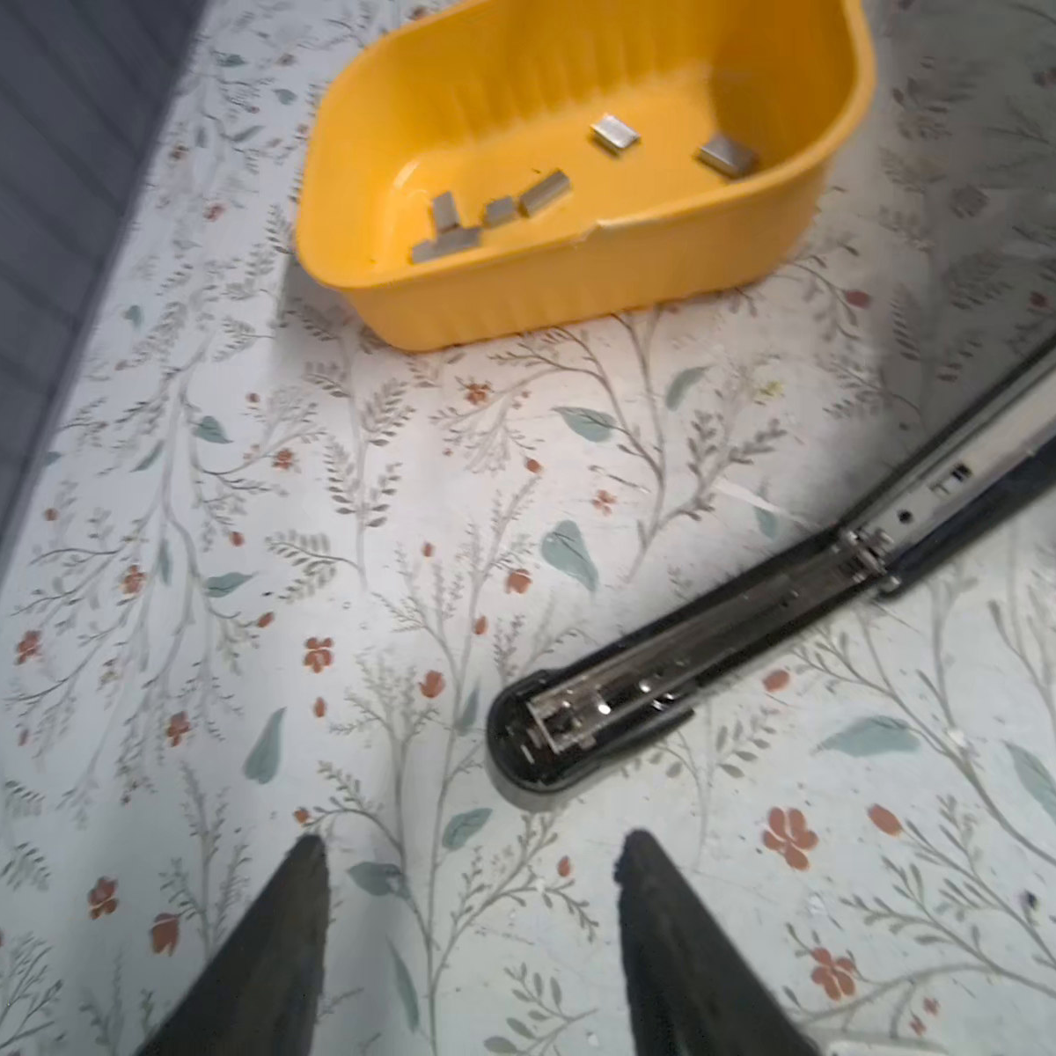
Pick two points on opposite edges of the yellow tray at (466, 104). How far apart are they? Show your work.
True size ≈ 23.5 cm
Edges: (304, 175), (824, 175)
Size in pixels = 824 - 304 = 520 px
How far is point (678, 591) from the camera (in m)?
0.24
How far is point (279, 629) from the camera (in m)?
0.29
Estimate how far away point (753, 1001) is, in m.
0.06
